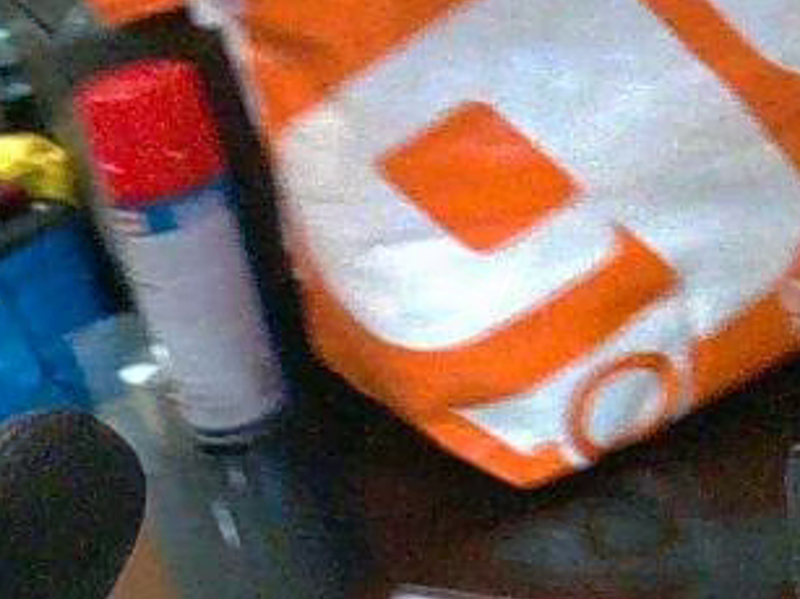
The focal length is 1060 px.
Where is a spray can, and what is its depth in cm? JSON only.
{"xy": [147, 118], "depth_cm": 46.4}
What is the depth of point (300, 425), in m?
0.557
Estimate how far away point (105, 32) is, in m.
0.533
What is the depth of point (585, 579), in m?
0.428
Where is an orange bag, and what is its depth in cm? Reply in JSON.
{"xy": [582, 35], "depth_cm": 38.3}
